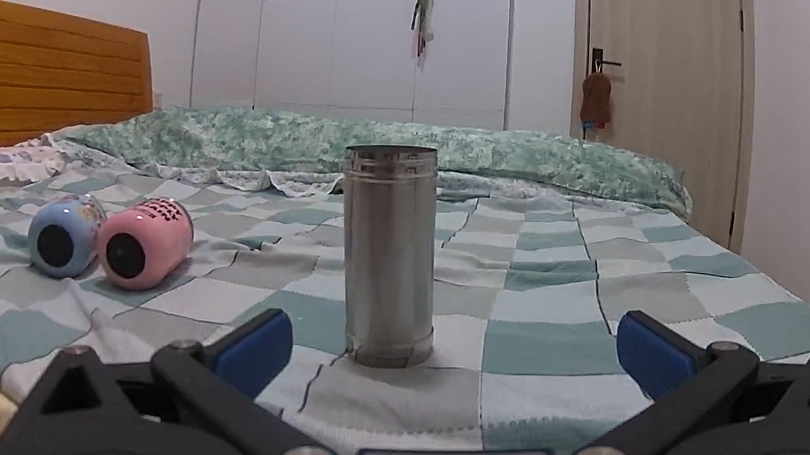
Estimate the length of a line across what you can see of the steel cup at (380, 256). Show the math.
Physical span ≈ 5.9 cm
Opposite edges: (344, 256), (433, 256)
Span in pixels = 433 - 344 = 89 px
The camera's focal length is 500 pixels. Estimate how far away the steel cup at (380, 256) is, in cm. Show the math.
Depth = focal length · physical span / span in pixels = 500 · 5.9 / 89 = 33.1 cm
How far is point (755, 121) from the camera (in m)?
2.120
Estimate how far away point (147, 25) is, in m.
1.982
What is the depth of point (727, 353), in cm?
8.1
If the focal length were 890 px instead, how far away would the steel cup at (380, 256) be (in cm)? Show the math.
Depth = focal length · physical span / span in pixels = 890 · 5.9 / 89 = 59.0 cm
